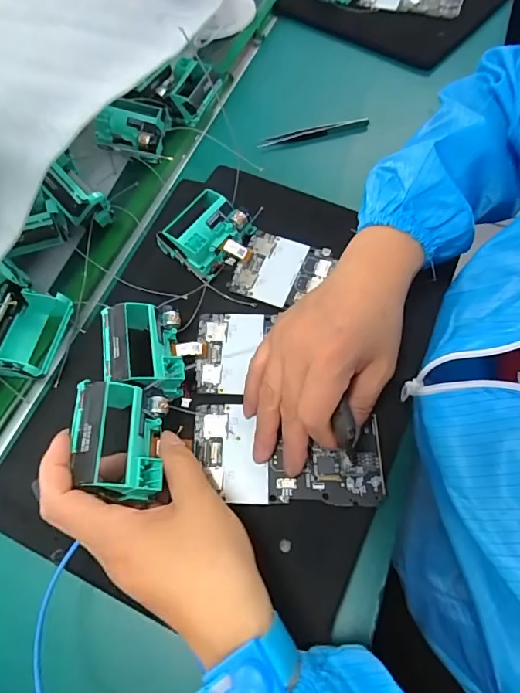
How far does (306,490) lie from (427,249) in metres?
0.188

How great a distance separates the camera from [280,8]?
1.912 ft

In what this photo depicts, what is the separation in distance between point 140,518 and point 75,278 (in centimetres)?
24.6

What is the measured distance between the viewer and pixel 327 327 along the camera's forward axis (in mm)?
277

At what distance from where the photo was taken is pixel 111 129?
1.396 ft

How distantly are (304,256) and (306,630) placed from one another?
0.268 metres

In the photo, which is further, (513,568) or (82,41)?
(82,41)

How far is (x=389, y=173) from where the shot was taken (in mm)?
327

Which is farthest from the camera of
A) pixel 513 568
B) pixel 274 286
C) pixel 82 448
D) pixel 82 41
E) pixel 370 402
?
pixel 82 41

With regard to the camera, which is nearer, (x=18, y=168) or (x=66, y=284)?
(x=18, y=168)

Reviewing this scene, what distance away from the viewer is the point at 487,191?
1.092ft

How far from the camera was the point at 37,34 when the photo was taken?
16.61 inches

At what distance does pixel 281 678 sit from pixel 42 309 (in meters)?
0.321

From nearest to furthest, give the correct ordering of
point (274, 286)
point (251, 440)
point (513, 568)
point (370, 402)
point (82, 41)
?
point (513, 568) < point (370, 402) < point (251, 440) < point (274, 286) < point (82, 41)

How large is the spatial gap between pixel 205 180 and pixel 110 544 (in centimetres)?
35.2

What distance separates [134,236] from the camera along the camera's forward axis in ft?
1.415

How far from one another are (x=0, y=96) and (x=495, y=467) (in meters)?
0.474

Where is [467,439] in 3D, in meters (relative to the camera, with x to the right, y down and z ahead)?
(0.109, 0.047, 0.248)

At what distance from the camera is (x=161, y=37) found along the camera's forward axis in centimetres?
41.3

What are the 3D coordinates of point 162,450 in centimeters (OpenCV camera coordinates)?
(-6.3, 6.2, 28.8)

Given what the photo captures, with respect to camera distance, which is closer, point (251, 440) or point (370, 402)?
point (370, 402)

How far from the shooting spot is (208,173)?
464 mm

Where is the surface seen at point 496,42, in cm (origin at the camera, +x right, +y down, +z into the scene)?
(34.2, -44.5, 60.3)
